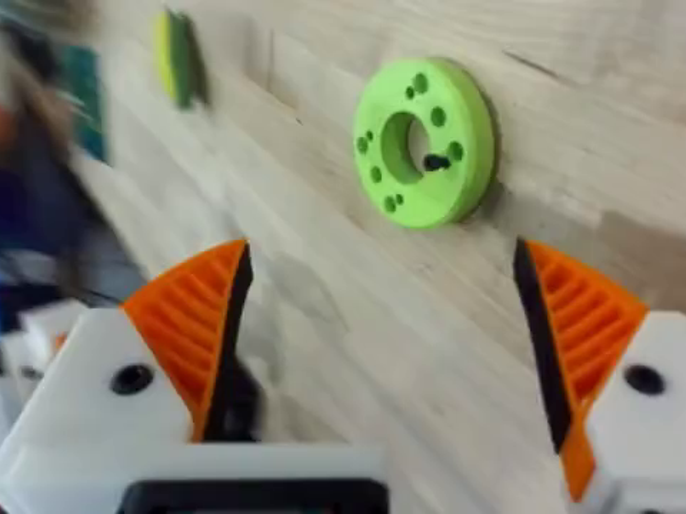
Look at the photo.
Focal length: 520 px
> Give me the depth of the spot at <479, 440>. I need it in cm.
30.5 centimetres
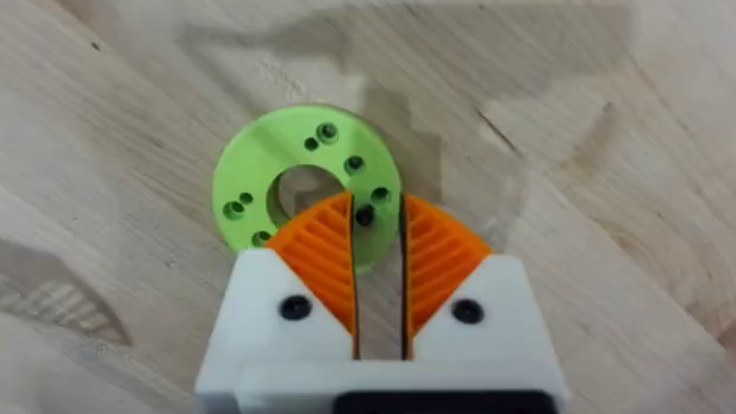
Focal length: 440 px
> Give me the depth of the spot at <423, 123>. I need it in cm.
21.8 centimetres
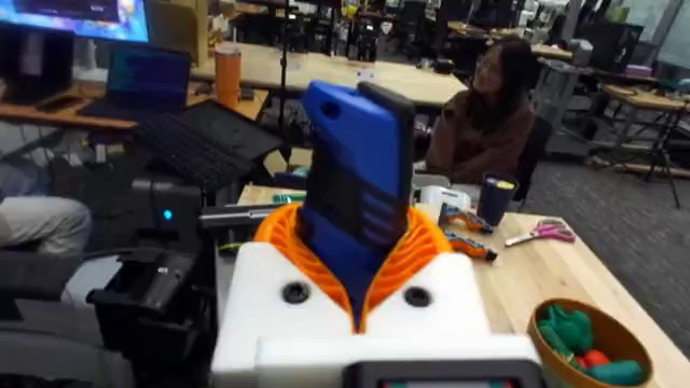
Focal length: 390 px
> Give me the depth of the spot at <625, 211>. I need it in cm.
266.0 centimetres
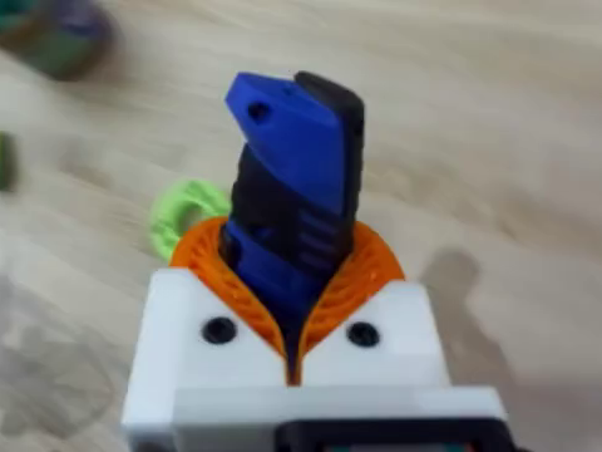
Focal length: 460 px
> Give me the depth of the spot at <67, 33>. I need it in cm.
57.3 centimetres
